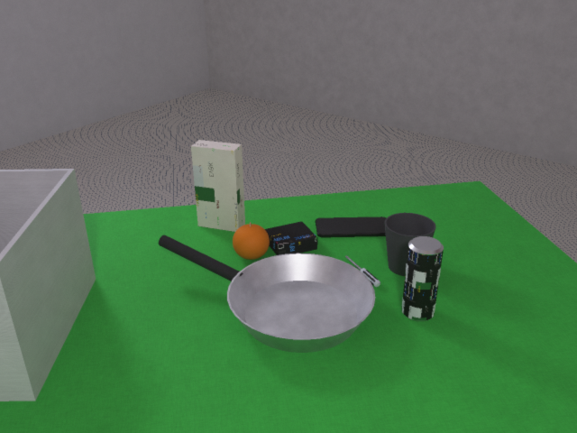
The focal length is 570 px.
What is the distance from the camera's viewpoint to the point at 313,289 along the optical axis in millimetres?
1002

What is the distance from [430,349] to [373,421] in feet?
0.57

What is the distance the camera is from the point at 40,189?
37.25 inches

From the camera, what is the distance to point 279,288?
39.56 inches

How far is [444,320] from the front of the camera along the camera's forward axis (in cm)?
92.9

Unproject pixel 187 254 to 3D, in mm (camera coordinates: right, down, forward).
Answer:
(-180, 68, 1004)

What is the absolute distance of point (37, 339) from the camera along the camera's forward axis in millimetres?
784

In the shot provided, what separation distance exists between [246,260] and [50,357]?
0.40 m

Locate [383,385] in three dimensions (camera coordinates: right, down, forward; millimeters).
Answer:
(133, 238, 800)

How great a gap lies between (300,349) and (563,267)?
0.55 metres

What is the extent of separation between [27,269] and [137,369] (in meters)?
0.21

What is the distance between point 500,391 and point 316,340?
26.2 centimetres

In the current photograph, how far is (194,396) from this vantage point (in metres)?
0.78

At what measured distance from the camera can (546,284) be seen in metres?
1.02

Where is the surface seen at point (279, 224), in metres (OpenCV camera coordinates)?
(-0.021, 0.017, 1.225)

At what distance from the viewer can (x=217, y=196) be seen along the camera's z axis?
45.97 inches

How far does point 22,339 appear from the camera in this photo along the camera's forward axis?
2.417 feet
